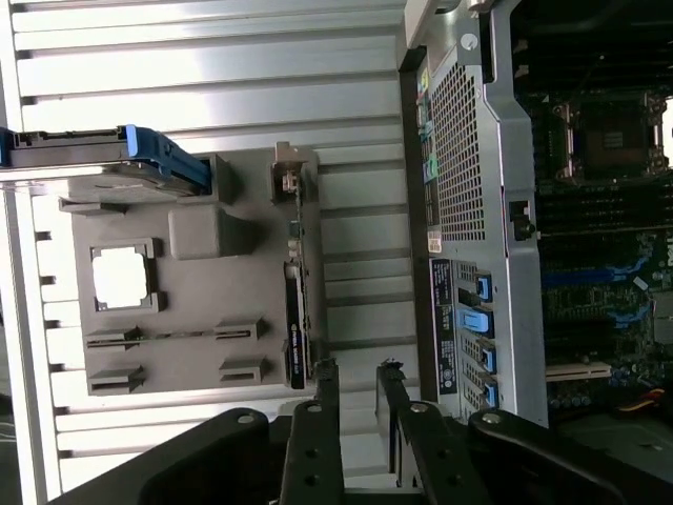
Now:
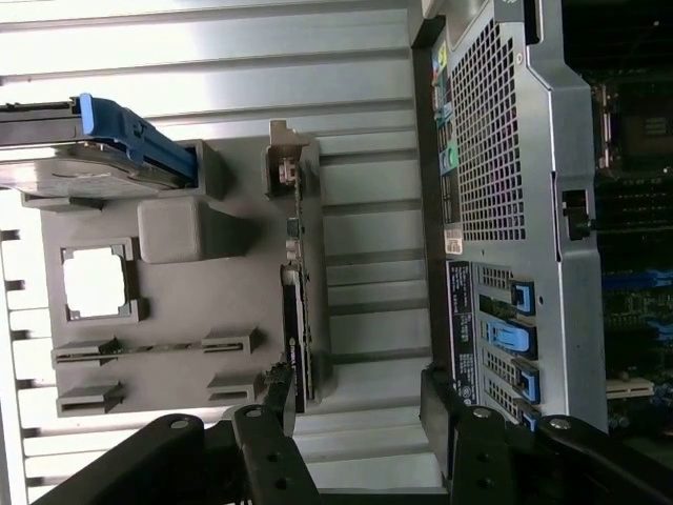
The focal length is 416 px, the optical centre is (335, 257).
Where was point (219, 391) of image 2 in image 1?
[229, 373]
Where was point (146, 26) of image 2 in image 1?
[164, 51]
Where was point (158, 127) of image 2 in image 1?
[178, 142]
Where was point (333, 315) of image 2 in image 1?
[330, 306]
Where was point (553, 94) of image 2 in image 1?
[501, 125]
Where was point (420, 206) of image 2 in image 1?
[406, 210]
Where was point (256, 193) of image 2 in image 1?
[261, 199]
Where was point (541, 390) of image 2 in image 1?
[496, 363]
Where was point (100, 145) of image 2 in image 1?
[139, 164]
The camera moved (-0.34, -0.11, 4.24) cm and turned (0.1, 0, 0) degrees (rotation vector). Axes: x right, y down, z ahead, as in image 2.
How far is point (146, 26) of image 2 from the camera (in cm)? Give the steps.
In image 1: (164, 51)
Lens distortion: small
Corrected for the turn = (164, 51) rotated by (-0.1, 0, 0) degrees = (164, 52)
Shift in y = 52 - 26 = 26 px
Pixels from centre = 52 - 257 = -205 px
Depth = (focal length × move down - pixels from centre × move ahead) / shift = (416 × (-0.11) - (-205) × 4.24) / 26 = (-45.76 - (-869.2)) / 26 = 823.44 / 26 = 31.7 cm
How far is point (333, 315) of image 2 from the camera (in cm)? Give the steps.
In image 1: (330, 306)
Lens distortion: small
Corrected for the turn = (330, 306) rotated by (-0.1, 0, 0) degrees = (330, 307)
Shift in y = 307 - 315 = -8 px, too small to triangulate
Depth by eye ≈ 33.0 cm
